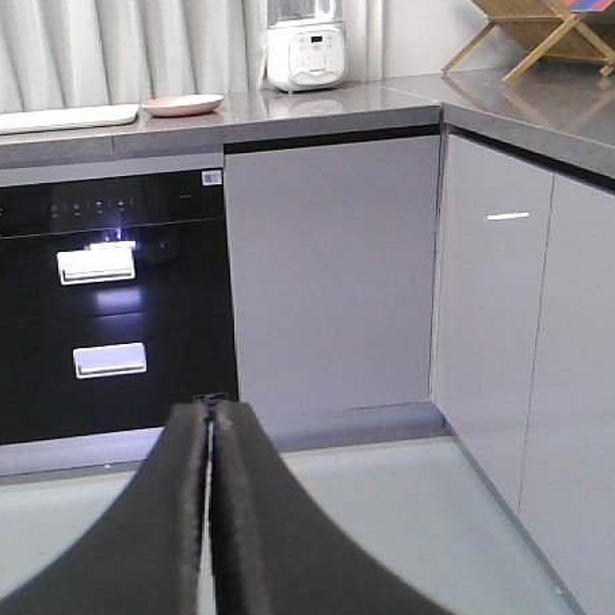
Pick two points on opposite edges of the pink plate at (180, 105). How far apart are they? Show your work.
Actual span ≈ 18.9 cm
Edges: (141, 105), (218, 105)
Span in the image = 218 − 141 = 77 px
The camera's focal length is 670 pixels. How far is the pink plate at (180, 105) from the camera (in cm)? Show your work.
Depth = focal length × actual span / span in the image = 670 × 18.9 / 77 = 164.5 cm
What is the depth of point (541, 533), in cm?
116.5
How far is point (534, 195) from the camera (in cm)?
107.4
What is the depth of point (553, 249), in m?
1.033
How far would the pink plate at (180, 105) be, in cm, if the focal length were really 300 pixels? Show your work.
Depth = focal length × actual span / span in the image = 300 × 18.9 / 77 = 73.6 cm
